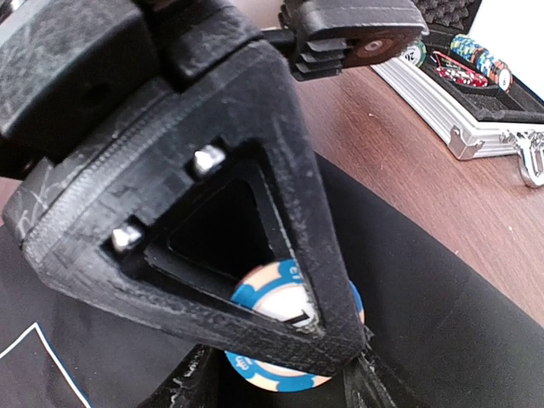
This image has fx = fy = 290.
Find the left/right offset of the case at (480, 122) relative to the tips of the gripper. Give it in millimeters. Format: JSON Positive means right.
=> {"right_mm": 136}
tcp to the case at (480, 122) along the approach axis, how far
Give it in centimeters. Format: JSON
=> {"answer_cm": 10.0}
